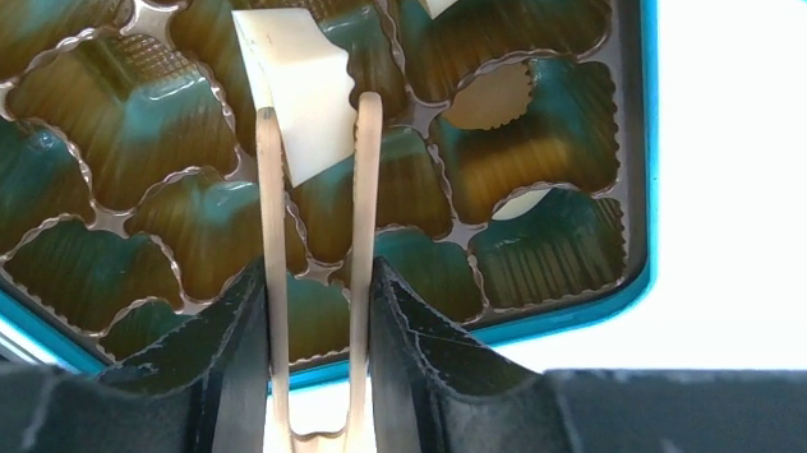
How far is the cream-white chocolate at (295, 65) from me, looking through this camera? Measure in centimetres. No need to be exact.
10 centimeters
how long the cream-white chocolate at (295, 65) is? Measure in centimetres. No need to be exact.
3 centimeters
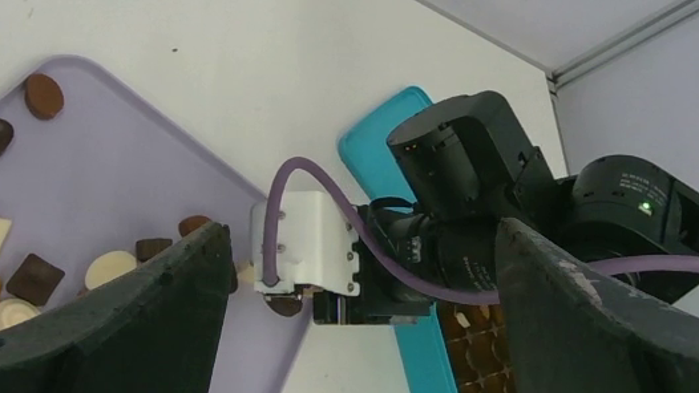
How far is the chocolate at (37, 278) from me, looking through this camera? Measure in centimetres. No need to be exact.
38 centimeters
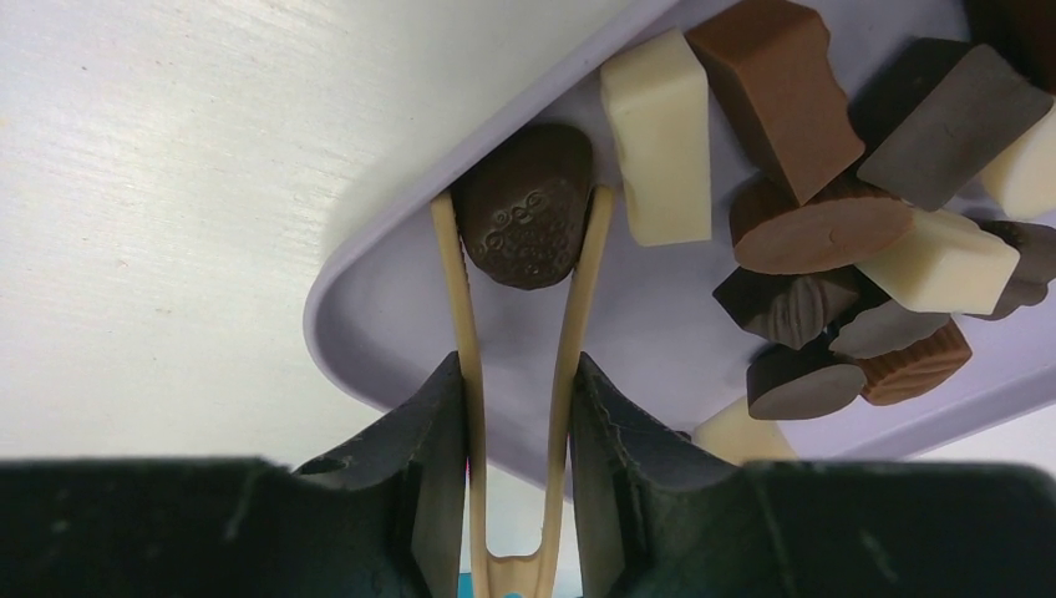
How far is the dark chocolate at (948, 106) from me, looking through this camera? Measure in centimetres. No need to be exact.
10 centimeters
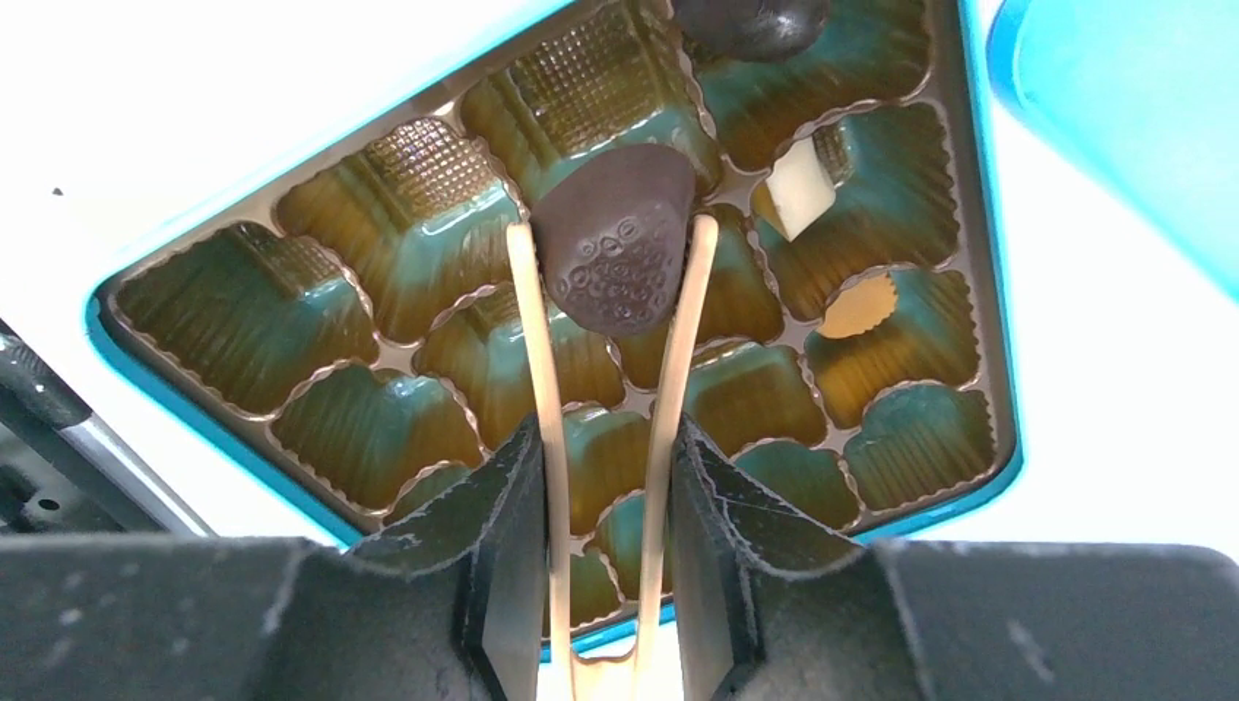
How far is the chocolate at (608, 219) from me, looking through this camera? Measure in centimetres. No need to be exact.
10 centimeters
